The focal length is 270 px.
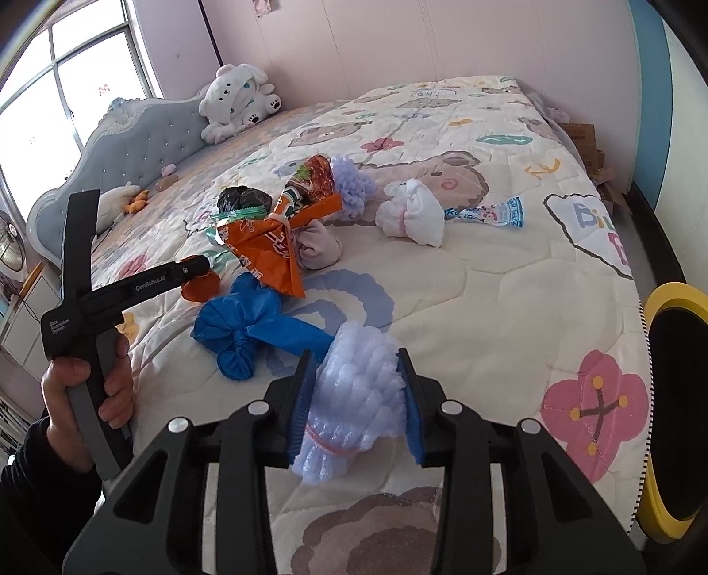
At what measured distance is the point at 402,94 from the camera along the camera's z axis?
3.327ft

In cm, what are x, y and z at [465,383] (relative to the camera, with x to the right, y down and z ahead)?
(6.0, 5.3, 13.3)

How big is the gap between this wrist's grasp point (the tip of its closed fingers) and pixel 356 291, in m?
0.082

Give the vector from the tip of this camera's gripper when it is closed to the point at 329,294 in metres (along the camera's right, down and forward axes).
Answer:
(-0.021, -0.030, 0.081)

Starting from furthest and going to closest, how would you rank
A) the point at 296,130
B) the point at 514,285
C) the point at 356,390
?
1. the point at 296,130
2. the point at 514,285
3. the point at 356,390

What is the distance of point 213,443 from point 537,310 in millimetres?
190

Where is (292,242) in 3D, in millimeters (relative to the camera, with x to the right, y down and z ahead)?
(-51, -36, 214)

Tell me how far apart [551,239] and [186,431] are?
276mm

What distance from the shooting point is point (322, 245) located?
22.0cm

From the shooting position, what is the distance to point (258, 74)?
1.463 meters

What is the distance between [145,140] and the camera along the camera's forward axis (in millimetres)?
1279

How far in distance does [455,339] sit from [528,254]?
0.107 metres

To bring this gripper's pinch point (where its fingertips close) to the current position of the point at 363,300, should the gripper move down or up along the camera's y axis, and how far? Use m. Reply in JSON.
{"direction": "up", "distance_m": 0.027}

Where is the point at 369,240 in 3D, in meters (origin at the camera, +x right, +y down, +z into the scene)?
(0.013, -0.043, 0.252)

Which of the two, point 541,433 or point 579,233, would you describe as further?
point 579,233

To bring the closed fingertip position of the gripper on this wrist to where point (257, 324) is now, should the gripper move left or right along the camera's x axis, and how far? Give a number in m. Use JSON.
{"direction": "left", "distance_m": 0.065}

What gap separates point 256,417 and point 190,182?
3.664 feet

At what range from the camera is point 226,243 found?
191 mm

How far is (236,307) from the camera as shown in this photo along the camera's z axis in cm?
18.0

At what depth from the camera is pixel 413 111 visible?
2.245 feet

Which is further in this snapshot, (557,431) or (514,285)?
(514,285)

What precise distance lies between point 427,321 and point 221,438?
0.443 feet

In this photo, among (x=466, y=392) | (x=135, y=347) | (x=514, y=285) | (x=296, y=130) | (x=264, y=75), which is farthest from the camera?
(x=264, y=75)

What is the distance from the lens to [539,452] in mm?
52

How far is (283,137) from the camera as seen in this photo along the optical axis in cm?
80.0

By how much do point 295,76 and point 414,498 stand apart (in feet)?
7.322

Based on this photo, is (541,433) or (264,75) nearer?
(541,433)
